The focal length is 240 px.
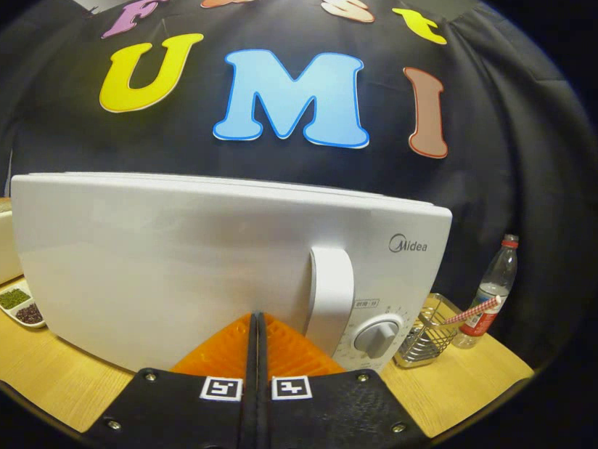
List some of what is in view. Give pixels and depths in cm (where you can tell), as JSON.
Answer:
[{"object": "round dial", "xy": [376, 338], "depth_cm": 14.5}, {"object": "plastic water bottle", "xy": [492, 290]}, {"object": "small divided dish", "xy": [20, 305]}, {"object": "wire basket", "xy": [430, 338]}, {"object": "white microwave", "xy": [169, 254], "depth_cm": 11.9}]

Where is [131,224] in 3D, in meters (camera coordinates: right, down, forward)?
(-0.095, 0.000, 0.112)

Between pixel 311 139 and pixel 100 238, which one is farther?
pixel 311 139

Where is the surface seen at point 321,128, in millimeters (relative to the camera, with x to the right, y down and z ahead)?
(54, -232, 471)

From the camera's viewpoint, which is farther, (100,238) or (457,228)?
(457,228)

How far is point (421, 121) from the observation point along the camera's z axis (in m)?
0.504

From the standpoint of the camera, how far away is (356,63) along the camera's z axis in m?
0.448

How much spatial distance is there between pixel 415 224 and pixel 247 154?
0.421 m

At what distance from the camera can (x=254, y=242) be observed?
123mm

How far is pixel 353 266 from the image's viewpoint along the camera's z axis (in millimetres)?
135

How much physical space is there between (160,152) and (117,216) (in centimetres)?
44.0

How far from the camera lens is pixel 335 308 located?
0.107 meters

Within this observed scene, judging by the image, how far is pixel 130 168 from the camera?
17.62 inches

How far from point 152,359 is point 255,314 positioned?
0.374 ft

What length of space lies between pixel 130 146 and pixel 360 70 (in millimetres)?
604

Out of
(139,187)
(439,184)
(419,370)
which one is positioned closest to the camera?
(139,187)

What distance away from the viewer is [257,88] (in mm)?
444

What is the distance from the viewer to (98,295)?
12.0 centimetres
